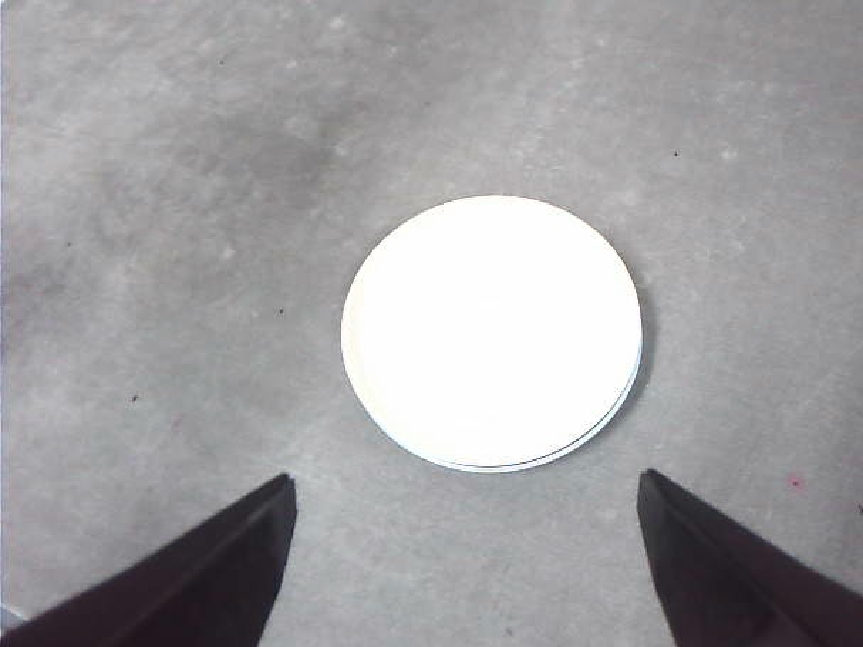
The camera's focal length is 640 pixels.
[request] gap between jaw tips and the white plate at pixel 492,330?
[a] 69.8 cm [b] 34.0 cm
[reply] [b]
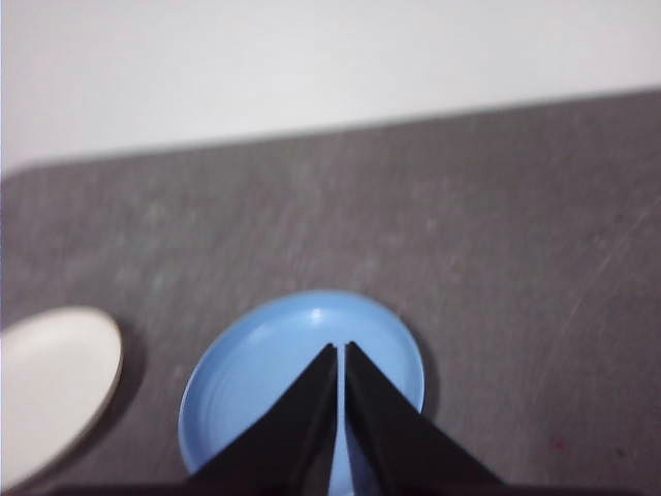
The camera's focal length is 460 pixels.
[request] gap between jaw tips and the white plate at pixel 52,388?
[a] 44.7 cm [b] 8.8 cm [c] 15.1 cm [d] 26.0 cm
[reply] [a]
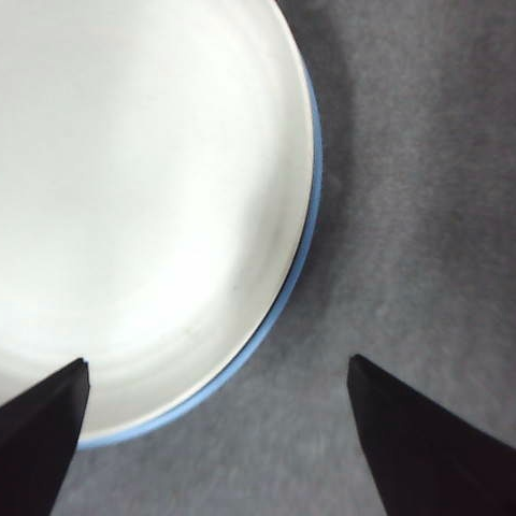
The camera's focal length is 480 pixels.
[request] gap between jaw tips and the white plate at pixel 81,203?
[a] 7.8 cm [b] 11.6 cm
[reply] [b]
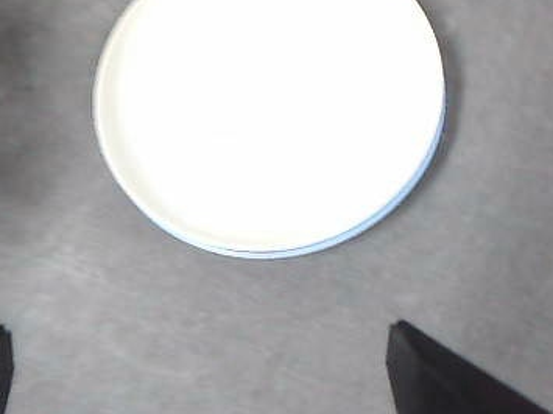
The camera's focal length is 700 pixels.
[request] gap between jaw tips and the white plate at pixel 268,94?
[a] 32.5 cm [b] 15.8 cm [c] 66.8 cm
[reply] [a]
